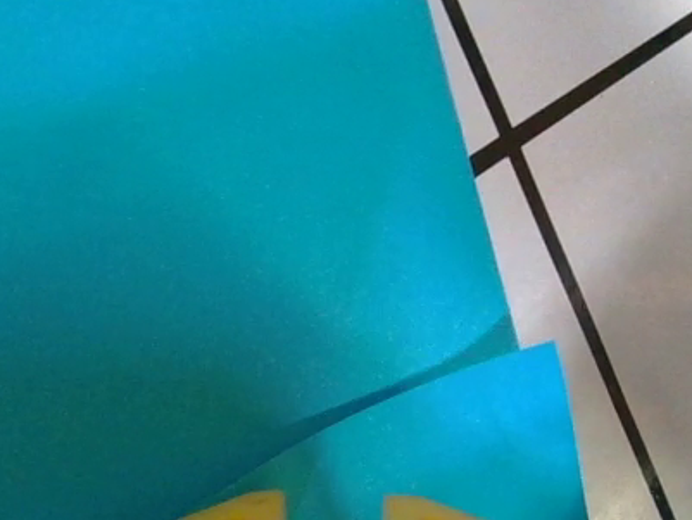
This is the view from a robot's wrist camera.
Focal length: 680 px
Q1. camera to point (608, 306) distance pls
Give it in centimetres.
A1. Along the camera's viewing axis, point (608, 306) is 14 cm out.

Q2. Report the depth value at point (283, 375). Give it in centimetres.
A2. The camera's distance to point (283, 375) comes out to 10 cm.

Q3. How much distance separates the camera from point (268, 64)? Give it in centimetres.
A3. From the lens, point (268, 64) is about 10 cm away.

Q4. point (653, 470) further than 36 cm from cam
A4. No

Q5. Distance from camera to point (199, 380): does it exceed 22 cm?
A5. No

